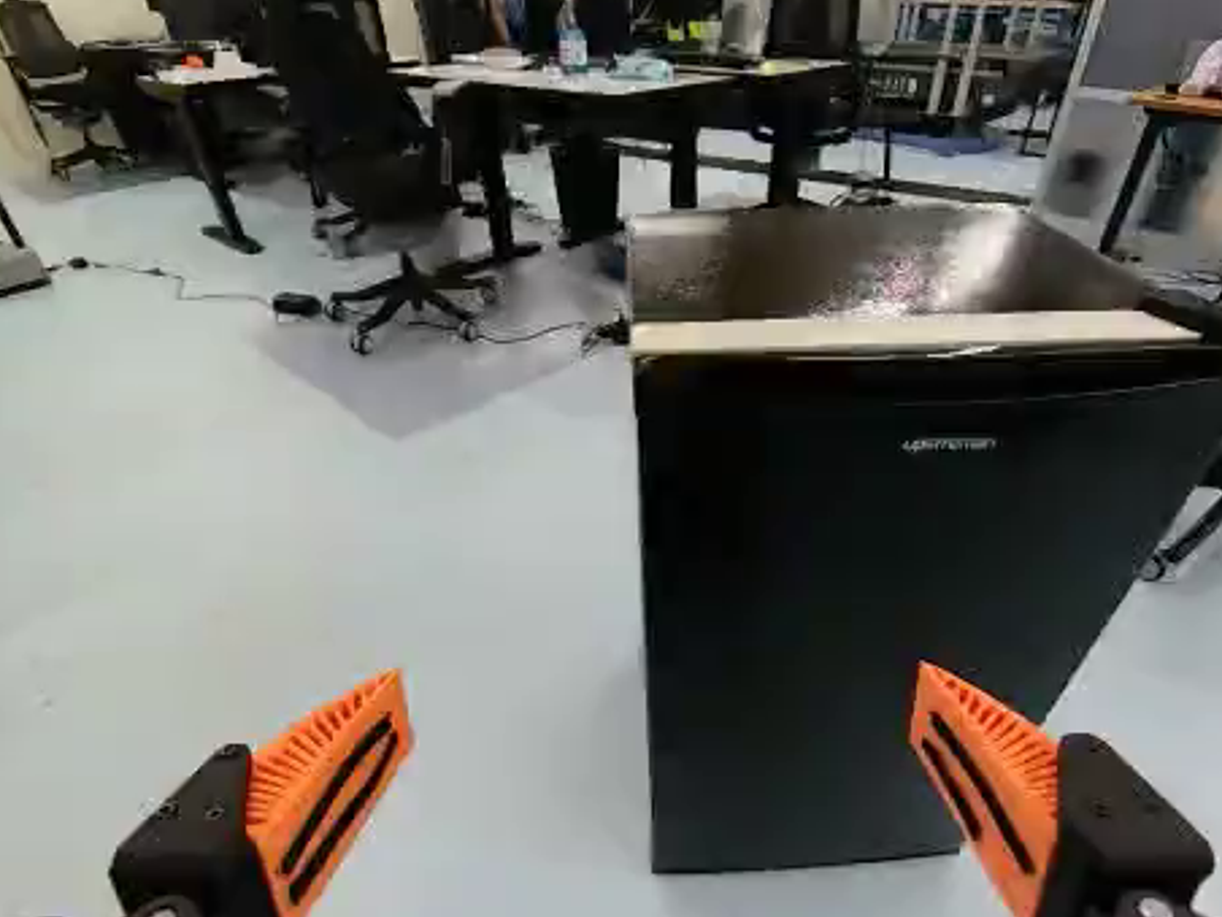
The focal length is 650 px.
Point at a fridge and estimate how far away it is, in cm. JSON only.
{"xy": [880, 639], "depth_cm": 62.7}
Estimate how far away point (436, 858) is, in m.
0.95
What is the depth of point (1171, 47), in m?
2.58
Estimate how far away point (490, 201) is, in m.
2.84
